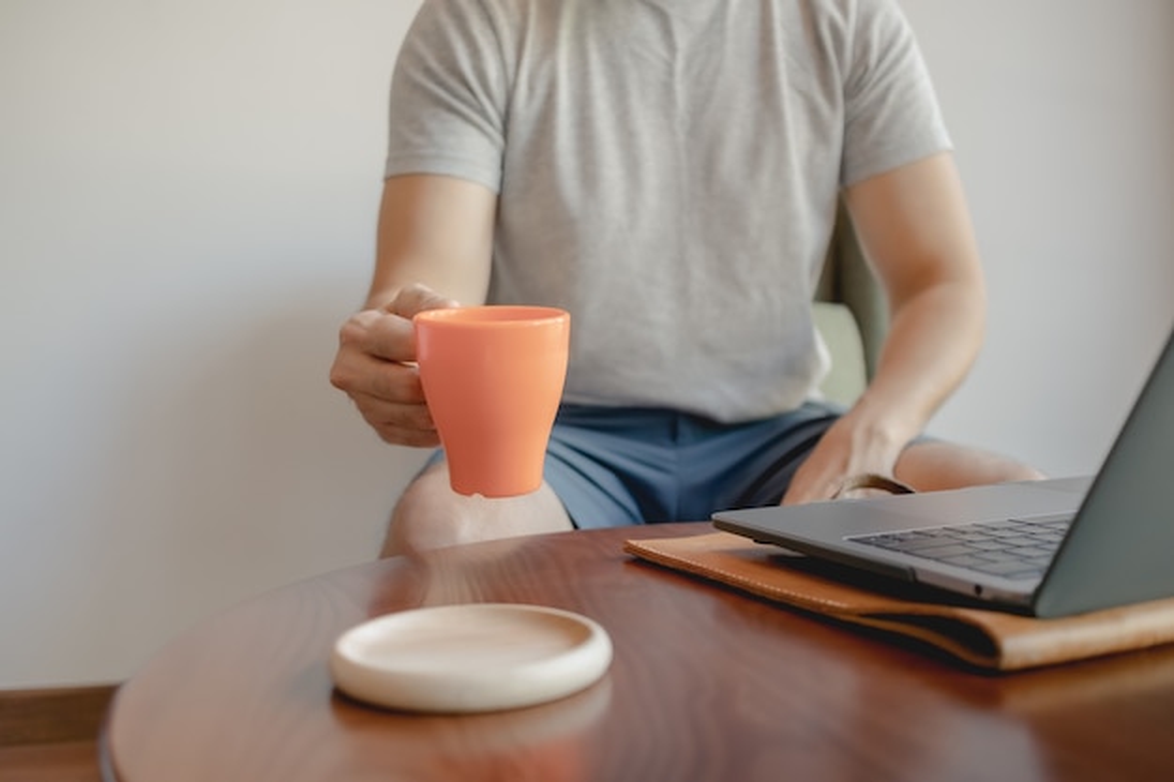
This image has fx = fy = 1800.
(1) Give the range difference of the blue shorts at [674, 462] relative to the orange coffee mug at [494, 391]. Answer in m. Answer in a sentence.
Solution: From the viewpoint, the blue shorts at [674, 462] are farther than the orange coffee mug at [494, 391] by approximately 0.47 m.
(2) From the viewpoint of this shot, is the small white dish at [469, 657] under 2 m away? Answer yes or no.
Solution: yes
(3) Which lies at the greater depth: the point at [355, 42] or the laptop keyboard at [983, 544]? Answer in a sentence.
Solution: Checking the point at [355, 42] against the laptop keyboard at [983, 544], the farther from the camera turns out to be the point at [355, 42].
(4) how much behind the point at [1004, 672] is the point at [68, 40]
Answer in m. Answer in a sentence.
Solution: The extra depth of the point at [68, 40] over the point at [1004, 672] is 0.93 m.
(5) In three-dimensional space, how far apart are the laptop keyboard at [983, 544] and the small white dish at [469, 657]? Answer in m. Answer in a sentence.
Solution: The distance of the laptop keyboard at [983, 544] from the small white dish at [469, 657] is about 0.29 m.
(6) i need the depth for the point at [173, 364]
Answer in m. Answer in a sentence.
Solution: The image puts the point at [173, 364] at a depth of 1.85 m.
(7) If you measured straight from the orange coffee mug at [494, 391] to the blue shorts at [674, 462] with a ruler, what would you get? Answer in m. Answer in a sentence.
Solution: A string stretched from the orange coffee mug at [494, 391] to the blue shorts at [674, 462] would measure 0.49 m.
